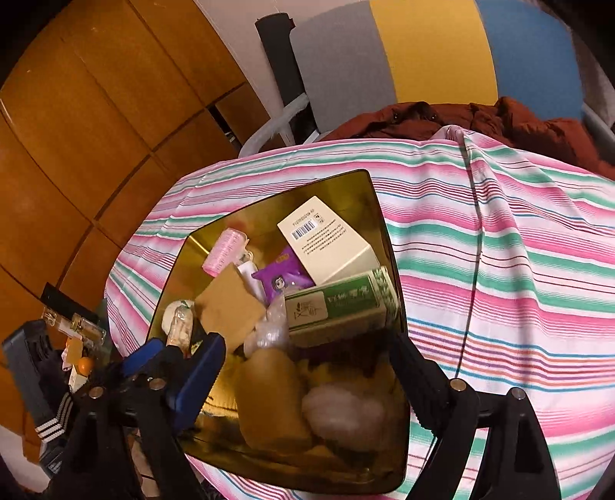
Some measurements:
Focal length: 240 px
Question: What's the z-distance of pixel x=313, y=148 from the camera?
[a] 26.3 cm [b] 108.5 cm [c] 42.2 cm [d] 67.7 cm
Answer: c

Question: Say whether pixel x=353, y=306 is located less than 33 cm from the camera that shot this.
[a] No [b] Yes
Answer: b

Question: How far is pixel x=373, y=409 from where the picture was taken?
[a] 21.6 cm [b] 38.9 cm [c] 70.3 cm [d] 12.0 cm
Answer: d

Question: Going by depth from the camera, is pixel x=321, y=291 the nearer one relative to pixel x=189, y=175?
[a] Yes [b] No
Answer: a

